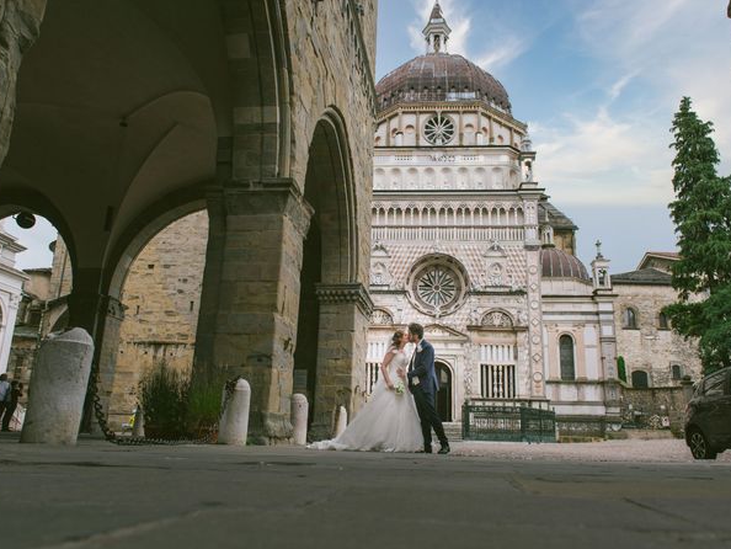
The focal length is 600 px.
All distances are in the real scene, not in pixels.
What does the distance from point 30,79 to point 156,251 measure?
7978 millimetres

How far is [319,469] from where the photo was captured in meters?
2.96

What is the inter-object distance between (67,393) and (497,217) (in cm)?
3152

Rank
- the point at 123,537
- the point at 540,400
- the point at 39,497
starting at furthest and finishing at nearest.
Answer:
the point at 540,400, the point at 39,497, the point at 123,537

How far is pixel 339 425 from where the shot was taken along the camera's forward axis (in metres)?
10.7

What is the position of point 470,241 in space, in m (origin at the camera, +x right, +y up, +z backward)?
(5.96, 1.85, -34.09)

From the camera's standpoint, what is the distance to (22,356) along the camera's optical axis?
23975 mm

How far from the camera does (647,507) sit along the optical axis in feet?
5.48

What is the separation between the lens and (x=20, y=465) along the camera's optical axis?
261 cm

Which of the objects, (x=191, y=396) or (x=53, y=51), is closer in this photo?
(x=191, y=396)

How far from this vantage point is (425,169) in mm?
36258

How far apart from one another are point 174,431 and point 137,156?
724 cm

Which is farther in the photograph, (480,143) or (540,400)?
(480,143)

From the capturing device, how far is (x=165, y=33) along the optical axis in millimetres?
8586

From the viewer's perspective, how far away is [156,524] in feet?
3.64

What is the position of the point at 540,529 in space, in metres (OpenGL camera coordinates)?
(0.36, -0.53, -1.25)

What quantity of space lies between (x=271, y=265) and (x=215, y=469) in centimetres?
415

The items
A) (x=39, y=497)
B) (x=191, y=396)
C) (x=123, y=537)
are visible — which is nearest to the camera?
(x=123, y=537)

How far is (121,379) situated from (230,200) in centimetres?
1234

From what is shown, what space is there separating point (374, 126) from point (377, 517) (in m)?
13.2

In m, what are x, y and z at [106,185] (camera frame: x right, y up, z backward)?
(-5.32, 1.83, -12.50)

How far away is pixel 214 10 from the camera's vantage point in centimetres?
752

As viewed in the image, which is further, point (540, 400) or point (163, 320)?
point (540, 400)
